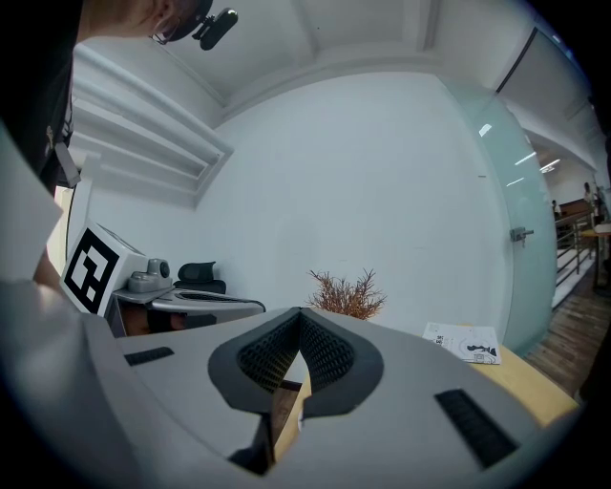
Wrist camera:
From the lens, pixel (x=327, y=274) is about 30.8 in away.
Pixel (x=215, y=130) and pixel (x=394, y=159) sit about 69.3 in from each other.
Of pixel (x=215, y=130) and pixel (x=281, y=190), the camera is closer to pixel (x=281, y=190).
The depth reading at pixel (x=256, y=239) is 36.9 in.
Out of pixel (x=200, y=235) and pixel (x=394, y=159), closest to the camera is pixel (x=394, y=159).
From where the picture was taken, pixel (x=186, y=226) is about 44.1 in away.
